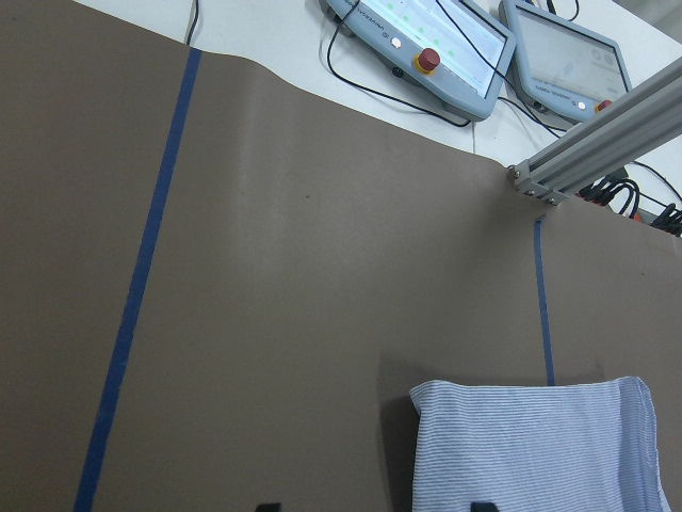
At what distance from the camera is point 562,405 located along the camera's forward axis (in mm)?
491

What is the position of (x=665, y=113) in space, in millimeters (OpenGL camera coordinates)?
(287, 129, -437)

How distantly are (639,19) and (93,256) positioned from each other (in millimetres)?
1320

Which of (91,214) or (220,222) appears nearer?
(91,214)

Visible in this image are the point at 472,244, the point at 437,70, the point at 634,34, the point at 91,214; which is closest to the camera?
the point at 91,214

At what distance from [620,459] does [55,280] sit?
53.5 centimetres

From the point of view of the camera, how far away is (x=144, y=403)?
329mm

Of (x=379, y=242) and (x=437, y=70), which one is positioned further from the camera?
(x=437, y=70)

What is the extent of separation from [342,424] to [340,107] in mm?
303

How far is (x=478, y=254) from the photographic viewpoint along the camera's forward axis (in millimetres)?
515

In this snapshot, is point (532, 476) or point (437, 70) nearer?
point (532, 476)

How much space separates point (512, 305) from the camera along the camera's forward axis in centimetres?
51.1

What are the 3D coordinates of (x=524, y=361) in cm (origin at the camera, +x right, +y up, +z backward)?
(18.2, -10.1, -49.3)

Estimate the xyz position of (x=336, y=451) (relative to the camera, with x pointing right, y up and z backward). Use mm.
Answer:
(-4, -146, -376)

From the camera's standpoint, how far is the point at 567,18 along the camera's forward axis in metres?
0.985

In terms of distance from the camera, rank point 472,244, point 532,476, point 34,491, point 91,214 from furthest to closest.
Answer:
point 472,244 → point 532,476 → point 91,214 → point 34,491

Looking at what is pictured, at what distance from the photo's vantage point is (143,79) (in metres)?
0.411

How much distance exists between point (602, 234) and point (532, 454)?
0.312 m

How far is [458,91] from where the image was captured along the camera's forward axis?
712 millimetres

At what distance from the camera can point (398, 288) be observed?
455mm

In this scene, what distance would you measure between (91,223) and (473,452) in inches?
14.03

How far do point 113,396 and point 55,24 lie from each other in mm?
297

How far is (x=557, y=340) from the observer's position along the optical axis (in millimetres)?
523
